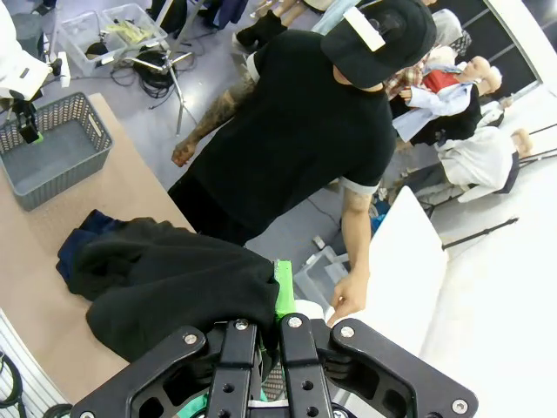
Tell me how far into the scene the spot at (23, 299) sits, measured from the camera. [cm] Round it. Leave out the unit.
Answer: 58
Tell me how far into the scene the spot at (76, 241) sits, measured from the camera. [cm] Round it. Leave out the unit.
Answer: 66
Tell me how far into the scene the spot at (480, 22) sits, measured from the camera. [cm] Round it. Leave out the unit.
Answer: 373
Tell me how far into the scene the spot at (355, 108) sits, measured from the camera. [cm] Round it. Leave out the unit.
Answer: 69
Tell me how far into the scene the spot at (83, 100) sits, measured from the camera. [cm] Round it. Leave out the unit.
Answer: 74
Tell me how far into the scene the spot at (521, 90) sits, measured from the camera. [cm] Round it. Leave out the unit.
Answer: 397
